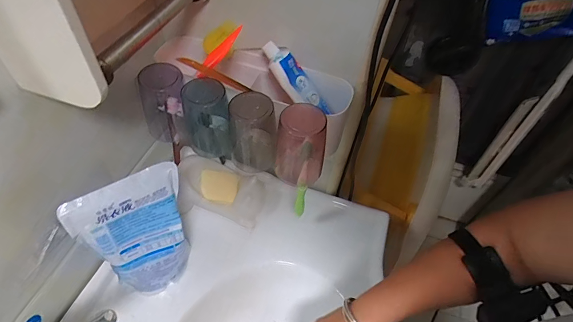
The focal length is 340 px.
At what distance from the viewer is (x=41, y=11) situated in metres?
0.240

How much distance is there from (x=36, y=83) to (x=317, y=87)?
32.0 cm

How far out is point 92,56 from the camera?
10.57 inches

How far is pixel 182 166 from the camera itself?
0.570m

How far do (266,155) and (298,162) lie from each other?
46 millimetres

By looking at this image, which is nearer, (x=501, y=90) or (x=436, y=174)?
(x=436, y=174)

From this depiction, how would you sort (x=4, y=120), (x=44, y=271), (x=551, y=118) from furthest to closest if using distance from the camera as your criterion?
(x=551, y=118) → (x=44, y=271) → (x=4, y=120)

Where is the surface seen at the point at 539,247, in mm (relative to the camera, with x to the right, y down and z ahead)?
(236, 81, 321)

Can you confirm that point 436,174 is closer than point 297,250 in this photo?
No

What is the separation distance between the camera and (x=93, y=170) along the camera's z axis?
442 mm

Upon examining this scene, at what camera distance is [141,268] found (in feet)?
1.512

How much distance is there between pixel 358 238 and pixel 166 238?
0.327 metres

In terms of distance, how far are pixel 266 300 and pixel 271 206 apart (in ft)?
0.519

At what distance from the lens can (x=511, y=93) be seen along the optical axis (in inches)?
42.13

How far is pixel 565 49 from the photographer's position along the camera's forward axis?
91.8 centimetres

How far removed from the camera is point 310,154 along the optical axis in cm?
43.4

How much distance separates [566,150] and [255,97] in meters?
1.002

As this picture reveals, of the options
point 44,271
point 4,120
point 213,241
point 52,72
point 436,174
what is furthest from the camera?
point 436,174

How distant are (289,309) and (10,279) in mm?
392

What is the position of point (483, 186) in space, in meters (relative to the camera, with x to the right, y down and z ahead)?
(0.755, 0.100, 1.321)

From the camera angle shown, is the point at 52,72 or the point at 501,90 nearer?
the point at 52,72

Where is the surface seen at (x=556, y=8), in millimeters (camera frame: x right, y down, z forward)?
(646, -364, 825)

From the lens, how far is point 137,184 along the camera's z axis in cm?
40.9
